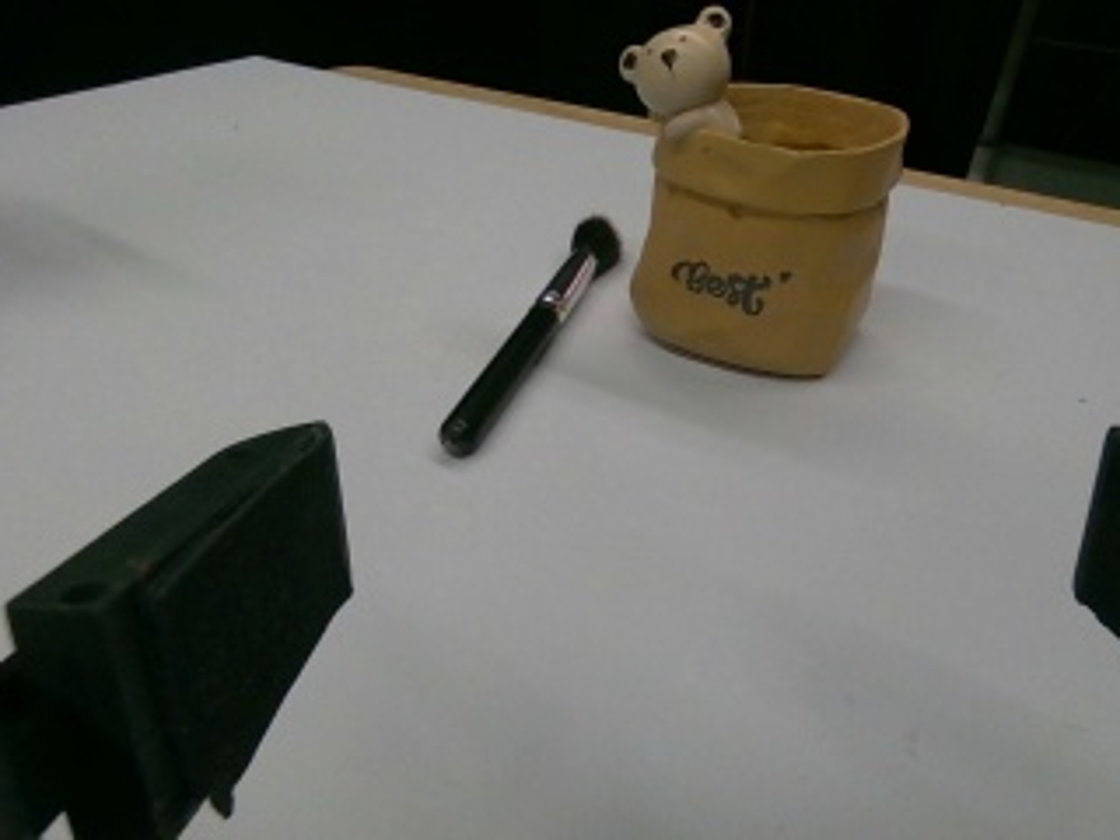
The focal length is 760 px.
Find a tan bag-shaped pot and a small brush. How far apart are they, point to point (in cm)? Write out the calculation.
Tan bag-shaped pot: at (754, 271), depth ≈ 23.2 cm
Small brush: at (477, 411), depth ≈ 22.4 cm
Difference in the image plane ≈ 9.3 cm
Depth difference = 23.2 − 22.4 = 0.8 cm
Total distance = √(difference in the image plane² + depth difference²) = √(9.3² + 0.8²) = 9.3 cm
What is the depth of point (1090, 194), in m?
1.524
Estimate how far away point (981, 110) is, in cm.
157.2
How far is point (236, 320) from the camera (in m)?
0.285
